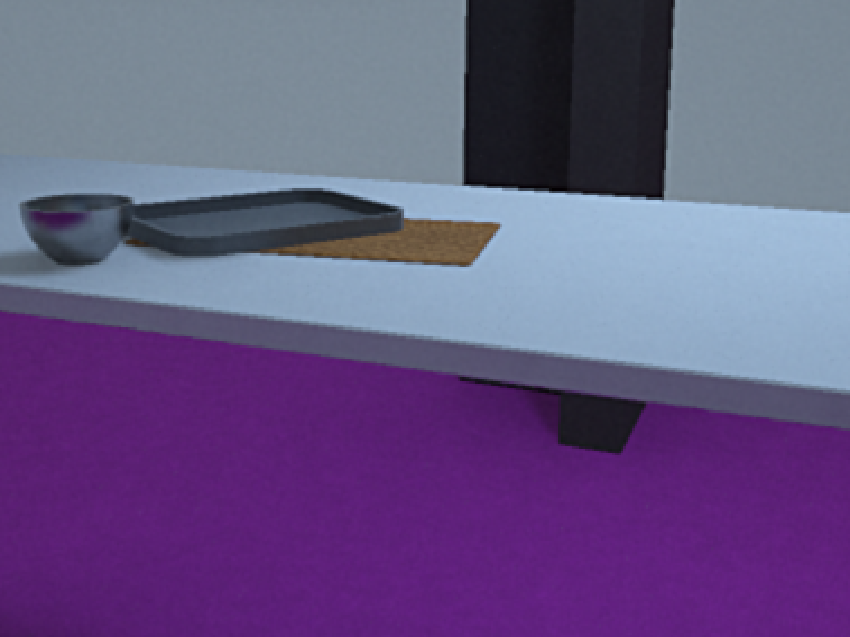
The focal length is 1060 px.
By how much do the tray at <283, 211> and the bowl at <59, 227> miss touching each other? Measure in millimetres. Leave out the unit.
31
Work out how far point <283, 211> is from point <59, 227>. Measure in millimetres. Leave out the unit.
340
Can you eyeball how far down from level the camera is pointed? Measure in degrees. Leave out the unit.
16
